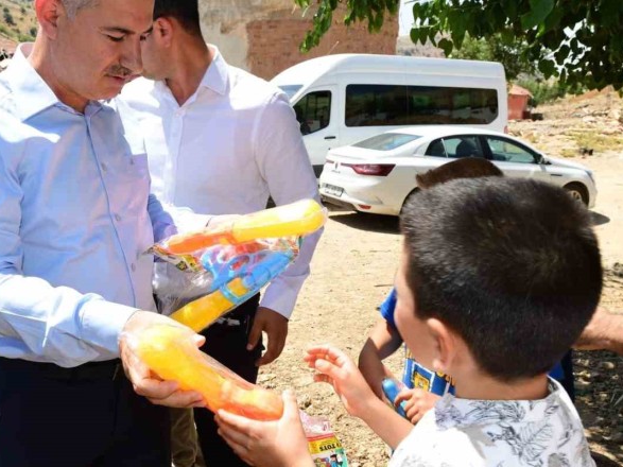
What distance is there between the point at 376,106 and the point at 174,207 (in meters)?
10.9

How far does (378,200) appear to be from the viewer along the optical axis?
10.2 meters

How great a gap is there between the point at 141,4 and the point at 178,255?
2.27ft

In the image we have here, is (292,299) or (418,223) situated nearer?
(418,223)

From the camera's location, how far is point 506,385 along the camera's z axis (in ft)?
4.40

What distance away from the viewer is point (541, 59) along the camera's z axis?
493 cm

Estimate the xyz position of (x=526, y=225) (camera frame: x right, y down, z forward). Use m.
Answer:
(0.40, -0.01, 1.27)

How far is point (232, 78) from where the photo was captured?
2.68 m

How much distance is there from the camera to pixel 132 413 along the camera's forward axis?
6.04ft

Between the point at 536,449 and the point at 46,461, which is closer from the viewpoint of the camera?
the point at 536,449

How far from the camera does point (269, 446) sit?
1441 mm

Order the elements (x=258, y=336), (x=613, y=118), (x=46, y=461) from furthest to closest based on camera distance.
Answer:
(x=613, y=118) > (x=258, y=336) > (x=46, y=461)

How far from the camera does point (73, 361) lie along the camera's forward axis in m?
1.56

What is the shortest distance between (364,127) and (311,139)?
47.2 inches

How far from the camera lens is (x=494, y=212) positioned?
50.8 inches

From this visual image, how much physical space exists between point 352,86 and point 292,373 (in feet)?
28.1

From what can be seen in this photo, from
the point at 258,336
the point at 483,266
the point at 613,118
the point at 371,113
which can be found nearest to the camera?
the point at 483,266

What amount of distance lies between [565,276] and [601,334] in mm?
894

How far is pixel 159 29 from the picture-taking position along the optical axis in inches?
97.7

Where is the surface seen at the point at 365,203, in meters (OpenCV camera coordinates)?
(0.82, -0.46, 10.26)

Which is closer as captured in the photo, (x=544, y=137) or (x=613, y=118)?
(x=544, y=137)

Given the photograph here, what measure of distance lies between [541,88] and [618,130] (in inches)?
655

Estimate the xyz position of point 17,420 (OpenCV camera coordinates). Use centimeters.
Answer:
(-77, 49, 168)
